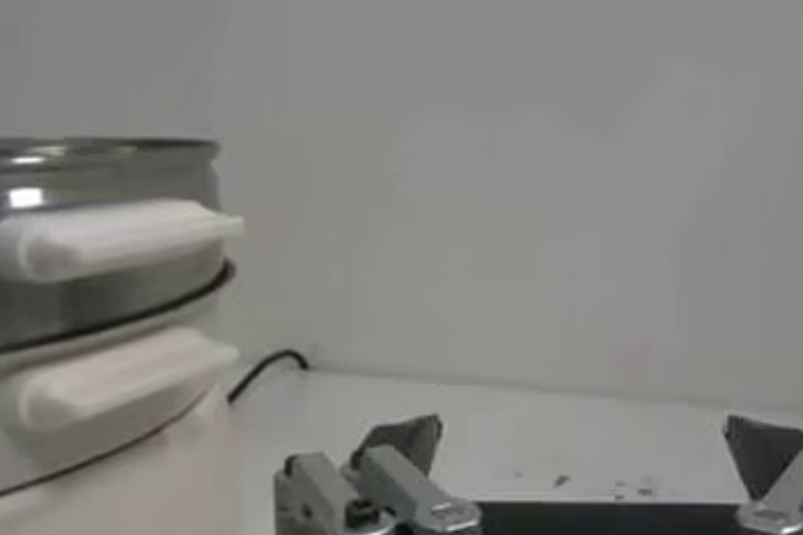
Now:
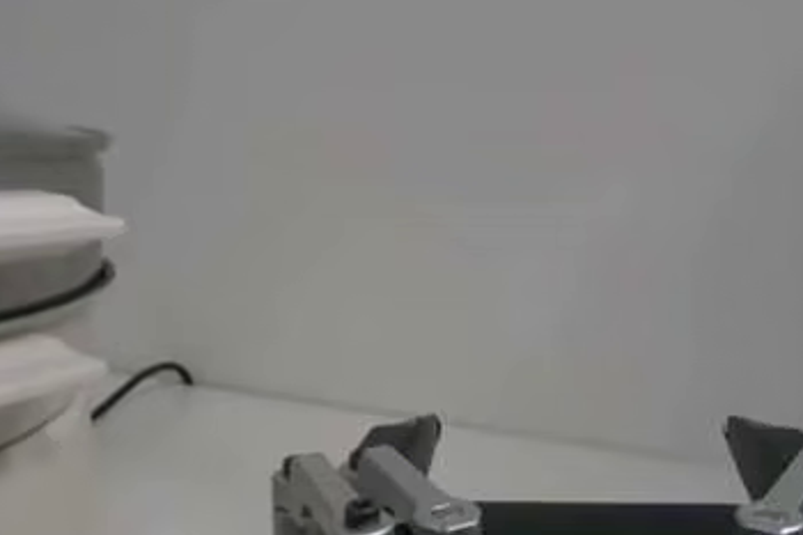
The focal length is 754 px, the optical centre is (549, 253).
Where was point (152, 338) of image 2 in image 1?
[279, 325]
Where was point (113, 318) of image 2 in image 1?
[242, 309]
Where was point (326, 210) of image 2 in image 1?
[417, 195]
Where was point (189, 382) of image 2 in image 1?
[305, 367]
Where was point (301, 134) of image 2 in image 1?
[388, 125]
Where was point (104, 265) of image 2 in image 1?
[225, 263]
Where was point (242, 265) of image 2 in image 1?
[344, 254]
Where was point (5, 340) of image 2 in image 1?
[155, 333]
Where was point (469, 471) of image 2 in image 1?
[572, 434]
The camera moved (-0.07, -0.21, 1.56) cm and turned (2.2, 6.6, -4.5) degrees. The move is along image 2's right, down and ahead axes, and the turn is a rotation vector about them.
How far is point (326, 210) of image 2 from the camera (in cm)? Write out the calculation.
Same point in image 1: (417, 195)
Lens distortion: small
Corrected for the turn = (417, 195) rotated by (-2.2, -6.6, 4.5) degrees = (330, 209)
Parallax in x = 330 - 326 = 4 px, too small to triangulate
Depth by eye ≈ 62.2 cm
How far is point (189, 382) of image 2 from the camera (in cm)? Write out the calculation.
Same point in image 1: (305, 367)
Lens distortion: small
Corrected for the turn = (305, 367) rotated by (-2.2, -6.6, 4.5) degrees = (193, 379)
Parallax in x = 193 - 189 = 4 px, too small to triangulate
Depth by eye ≈ 65.9 cm
